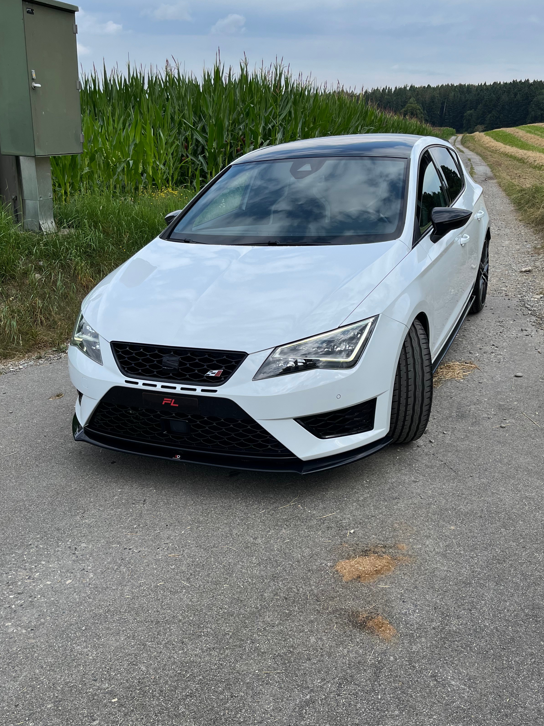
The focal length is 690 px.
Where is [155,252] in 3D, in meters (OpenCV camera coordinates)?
(-0.71, -0.67, 4.19)

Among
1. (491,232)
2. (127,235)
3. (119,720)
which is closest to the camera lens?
(119,720)

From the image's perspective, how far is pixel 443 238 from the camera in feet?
14.7

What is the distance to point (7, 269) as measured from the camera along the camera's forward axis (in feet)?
22.1

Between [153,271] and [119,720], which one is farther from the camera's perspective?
[153,271]

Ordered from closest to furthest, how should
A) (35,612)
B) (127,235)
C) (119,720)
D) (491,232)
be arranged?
(119,720) → (35,612) → (127,235) → (491,232)

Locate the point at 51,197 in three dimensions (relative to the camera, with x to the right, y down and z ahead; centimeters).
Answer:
(-250, -187, 783)

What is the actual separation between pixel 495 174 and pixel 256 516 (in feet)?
70.0

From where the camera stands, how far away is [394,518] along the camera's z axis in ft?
10.5

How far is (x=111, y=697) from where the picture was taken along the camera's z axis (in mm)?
2202

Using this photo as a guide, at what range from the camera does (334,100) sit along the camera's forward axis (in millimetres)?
15748

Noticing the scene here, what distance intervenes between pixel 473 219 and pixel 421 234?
1.80 meters

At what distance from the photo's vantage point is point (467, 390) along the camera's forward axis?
479cm

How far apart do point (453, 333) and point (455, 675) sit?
3.05 meters

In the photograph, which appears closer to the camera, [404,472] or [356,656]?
[356,656]

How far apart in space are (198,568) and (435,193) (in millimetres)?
3051

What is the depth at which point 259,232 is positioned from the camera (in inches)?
164

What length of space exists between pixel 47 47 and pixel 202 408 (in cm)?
593

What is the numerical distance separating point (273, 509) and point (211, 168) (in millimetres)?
9553

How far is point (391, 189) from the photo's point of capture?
421 centimetres

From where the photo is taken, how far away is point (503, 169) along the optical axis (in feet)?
77.4

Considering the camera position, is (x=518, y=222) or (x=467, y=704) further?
(x=518, y=222)

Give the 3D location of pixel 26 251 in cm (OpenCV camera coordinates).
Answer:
(-251, -114, 704)
